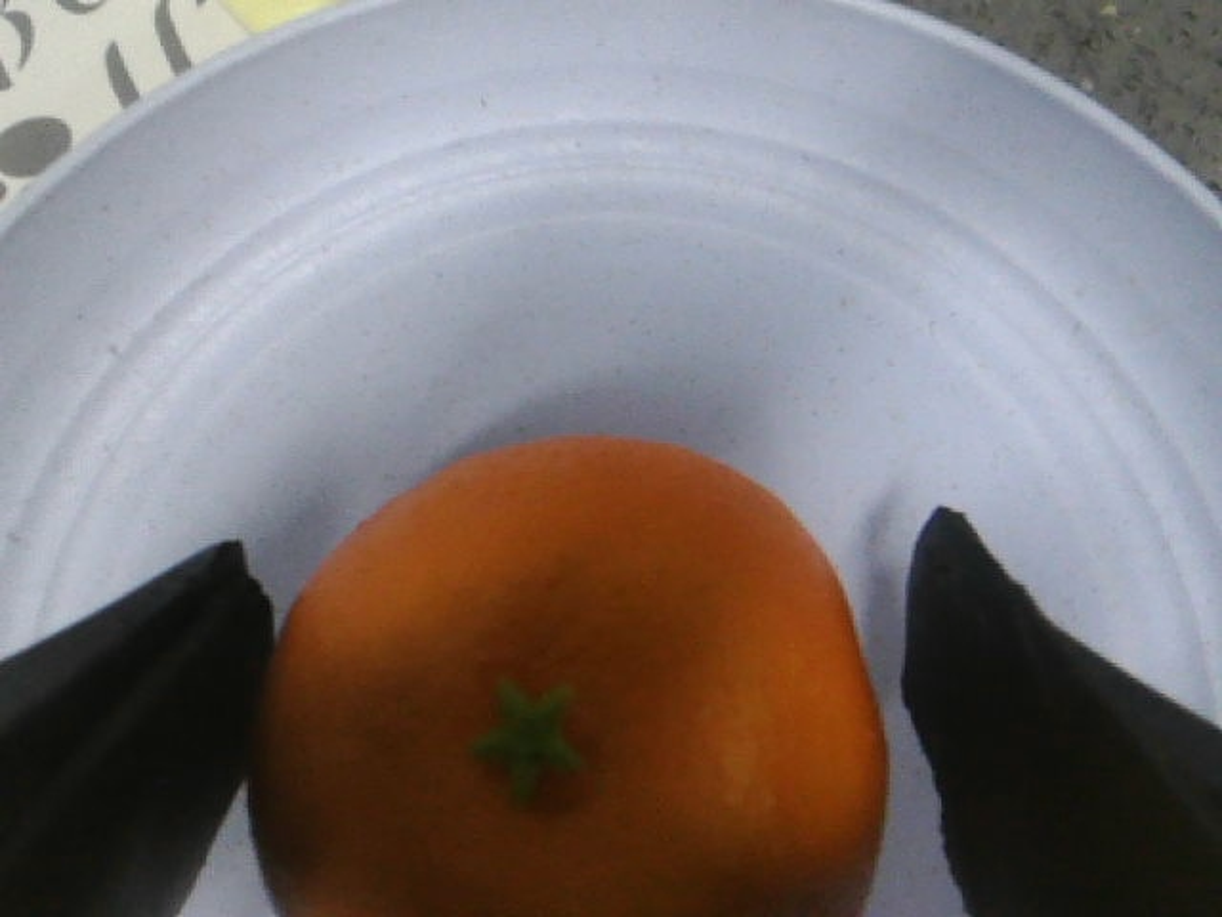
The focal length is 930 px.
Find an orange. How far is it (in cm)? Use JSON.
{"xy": [569, 686], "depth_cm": 8.7}
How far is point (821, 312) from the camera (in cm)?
15.9
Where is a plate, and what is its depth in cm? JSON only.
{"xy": [816, 243], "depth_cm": 15.9}
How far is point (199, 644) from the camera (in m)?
0.09
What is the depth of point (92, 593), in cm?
14.5
